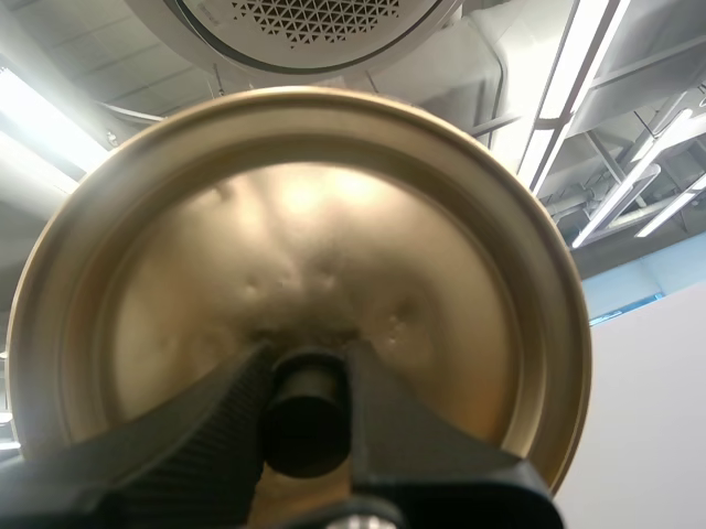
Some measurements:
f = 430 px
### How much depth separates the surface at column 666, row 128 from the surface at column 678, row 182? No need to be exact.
~4 feet.

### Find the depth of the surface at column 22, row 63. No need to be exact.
~5 feet.

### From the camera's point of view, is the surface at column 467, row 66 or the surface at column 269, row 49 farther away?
The surface at column 467, row 66.

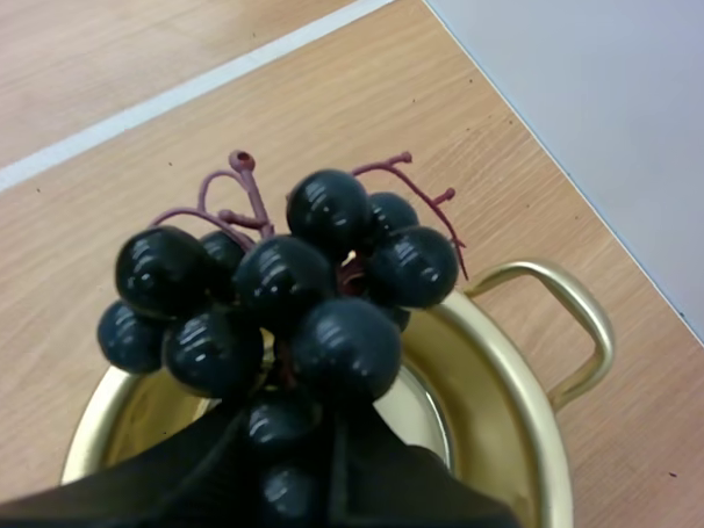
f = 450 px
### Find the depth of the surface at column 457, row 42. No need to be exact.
~1 foot.

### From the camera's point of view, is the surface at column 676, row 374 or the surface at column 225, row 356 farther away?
The surface at column 676, row 374.

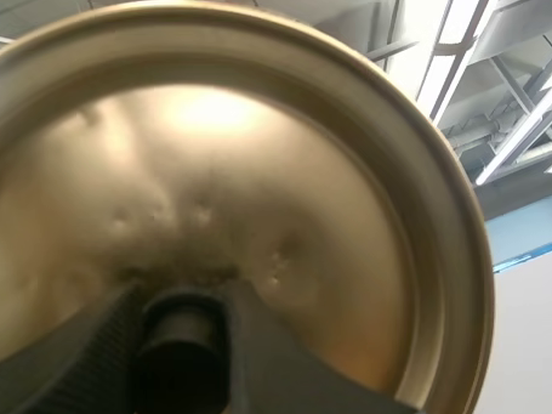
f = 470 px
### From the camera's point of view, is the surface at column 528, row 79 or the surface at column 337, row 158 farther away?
The surface at column 528, row 79.

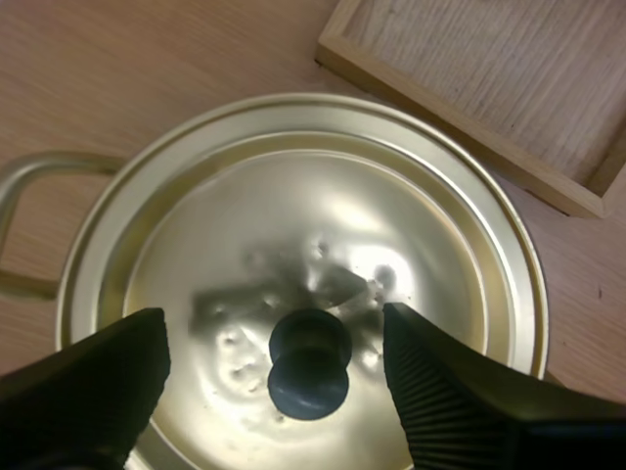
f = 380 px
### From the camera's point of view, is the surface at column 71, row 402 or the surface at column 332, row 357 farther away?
The surface at column 332, row 357.

